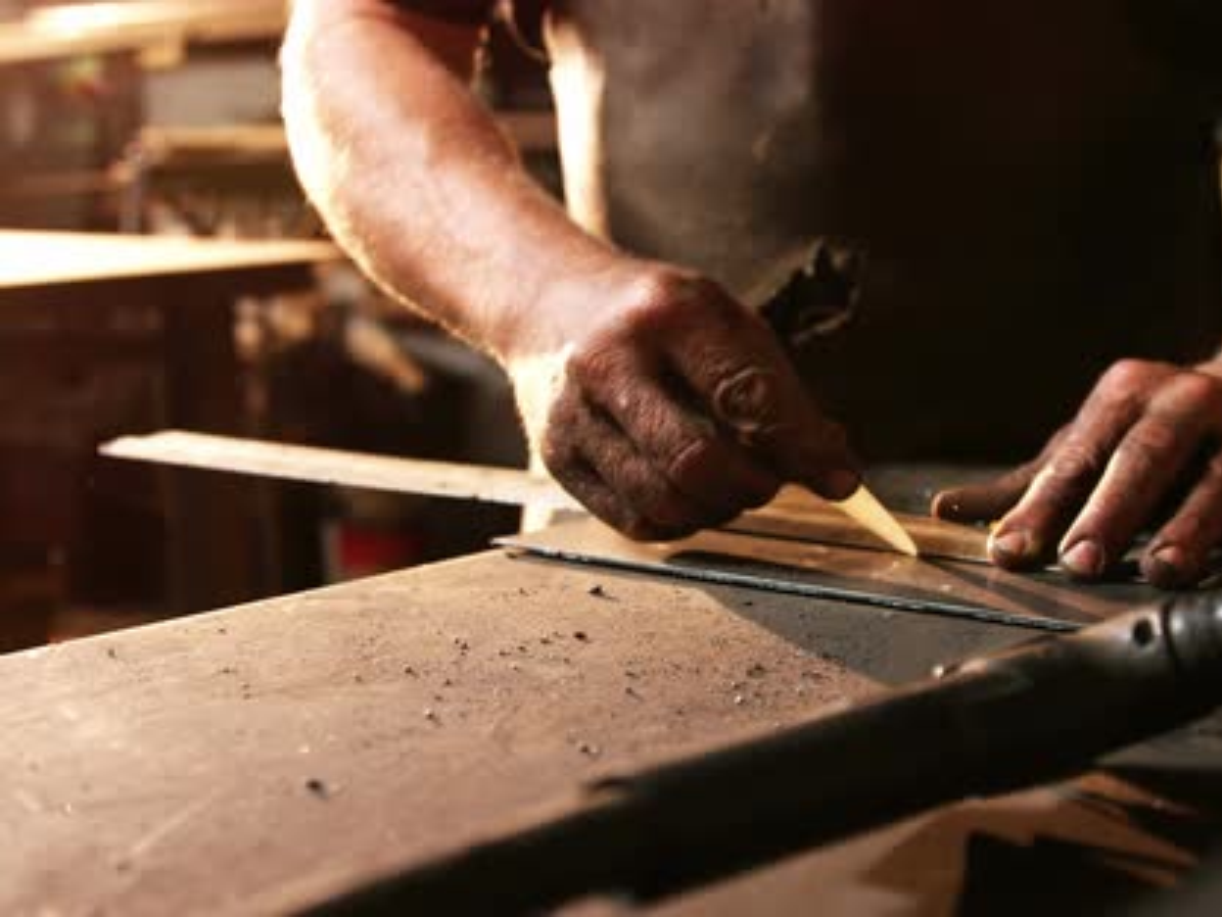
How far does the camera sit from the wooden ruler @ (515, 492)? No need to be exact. 107 centimetres
